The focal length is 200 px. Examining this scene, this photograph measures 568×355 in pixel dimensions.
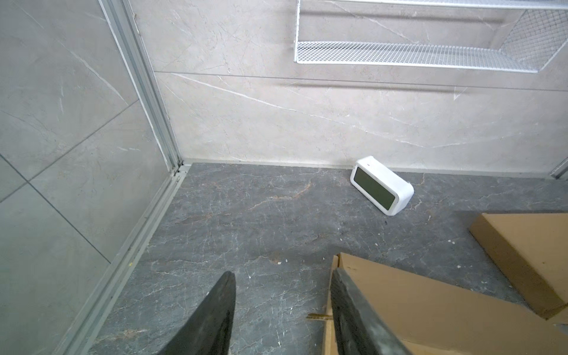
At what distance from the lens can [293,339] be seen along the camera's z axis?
299 mm

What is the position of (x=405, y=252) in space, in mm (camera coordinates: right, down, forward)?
(247, 161, 404)

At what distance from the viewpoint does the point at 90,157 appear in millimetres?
360

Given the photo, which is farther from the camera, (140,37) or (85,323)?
(140,37)

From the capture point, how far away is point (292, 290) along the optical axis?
1.137 feet

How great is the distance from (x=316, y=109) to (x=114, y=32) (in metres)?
0.45

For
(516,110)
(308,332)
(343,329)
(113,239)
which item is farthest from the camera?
(516,110)

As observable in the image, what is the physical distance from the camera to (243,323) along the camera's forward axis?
311mm

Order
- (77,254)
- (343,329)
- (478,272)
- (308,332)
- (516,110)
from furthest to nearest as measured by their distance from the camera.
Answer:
(516,110) → (478,272) → (77,254) → (308,332) → (343,329)

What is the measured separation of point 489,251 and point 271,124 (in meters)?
0.55

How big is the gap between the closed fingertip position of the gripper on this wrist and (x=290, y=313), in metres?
0.28

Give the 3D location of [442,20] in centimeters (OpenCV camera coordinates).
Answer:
(31.7, -27.6, 39.6)

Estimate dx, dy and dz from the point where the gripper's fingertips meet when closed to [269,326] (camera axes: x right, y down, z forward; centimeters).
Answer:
(-2.0, 17.9, 21.5)

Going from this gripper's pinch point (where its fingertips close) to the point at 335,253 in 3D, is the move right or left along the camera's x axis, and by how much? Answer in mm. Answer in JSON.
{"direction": "right", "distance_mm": 105}

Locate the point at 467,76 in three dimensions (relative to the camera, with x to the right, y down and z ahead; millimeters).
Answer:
(430, -200, 463)

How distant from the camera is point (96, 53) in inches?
14.29

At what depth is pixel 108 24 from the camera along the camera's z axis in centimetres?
38.3

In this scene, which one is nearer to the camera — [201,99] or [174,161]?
[201,99]

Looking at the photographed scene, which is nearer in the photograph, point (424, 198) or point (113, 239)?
point (113, 239)

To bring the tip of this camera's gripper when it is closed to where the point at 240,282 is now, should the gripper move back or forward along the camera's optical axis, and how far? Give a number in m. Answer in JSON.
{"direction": "forward", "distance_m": 0.259}

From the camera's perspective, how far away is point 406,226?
449 mm

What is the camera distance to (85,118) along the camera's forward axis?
34.9 cm

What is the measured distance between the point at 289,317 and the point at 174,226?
0.29 metres

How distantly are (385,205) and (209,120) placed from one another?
0.49 m

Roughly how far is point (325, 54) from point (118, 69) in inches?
16.60

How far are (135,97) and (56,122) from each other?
0.18 m

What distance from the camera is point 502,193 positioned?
21.10 inches
